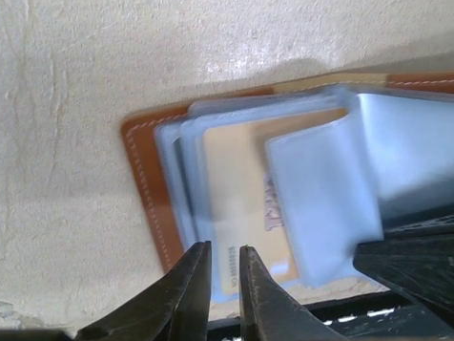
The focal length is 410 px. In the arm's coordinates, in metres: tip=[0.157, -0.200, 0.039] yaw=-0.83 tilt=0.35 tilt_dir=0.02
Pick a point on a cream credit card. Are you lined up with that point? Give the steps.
Cream credit card: pixel (247, 219)
Spot straight below the gripper: (212, 209)
Offset right in the picture ≈ 0.015 m
Offset up in the picture ≈ -0.007 m
Picture right, in the arm's axes = (cos(yaw), sin(yaw)) = (cos(-0.83), sin(-0.83)) = (0.675, -0.738)
Picture up, in the arm's axes = (-sin(yaw), cos(yaw)) = (0.738, 0.675)
Move = offset right * picture right + offset up * picture up = 0.015 * (0.675, -0.738) + (-0.007) * (0.738, 0.675) = (0.005, -0.016) m
New position = tip + move = (0.157, -0.200) + (0.005, -0.016) = (0.162, -0.216) m
Length of the move = sqrt(0.005^2 + (-0.016)^2) = 0.017 m
Lined up (within 0.02 m)? 0.017 < 0.02, so yes
